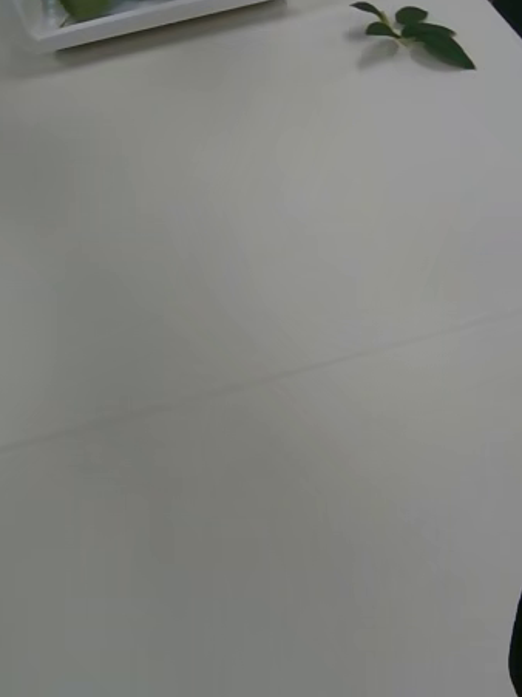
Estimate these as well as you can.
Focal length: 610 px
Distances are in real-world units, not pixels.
1. How distant is the spot at (40,578) from the spot at (372,65)? Tell me briefly.
Somewhere around 60.0 centimeters.
2. Check which of the spot at (437,452) and the spot at (317,294) is farther from the camera. Tell me briefly.
It would be the spot at (317,294).
3. The spot at (111,665) or the spot at (372,65): which one is farther away from the camera? Tell me briefly.
The spot at (372,65) is further away.
